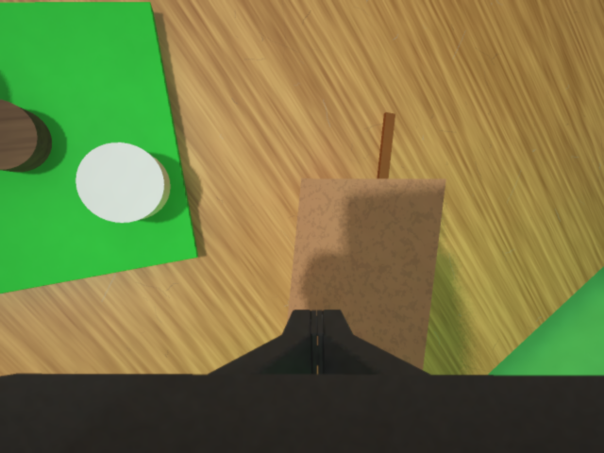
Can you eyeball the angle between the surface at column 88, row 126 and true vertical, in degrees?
90
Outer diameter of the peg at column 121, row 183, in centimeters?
4.9
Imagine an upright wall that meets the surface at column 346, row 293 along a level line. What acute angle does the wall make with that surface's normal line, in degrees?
61
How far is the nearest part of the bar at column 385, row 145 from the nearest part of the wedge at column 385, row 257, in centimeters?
1.0
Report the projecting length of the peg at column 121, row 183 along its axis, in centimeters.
3.0
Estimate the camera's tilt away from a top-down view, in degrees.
15
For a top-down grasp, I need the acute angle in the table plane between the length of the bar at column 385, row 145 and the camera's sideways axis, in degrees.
84
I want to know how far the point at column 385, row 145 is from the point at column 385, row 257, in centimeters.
11.8
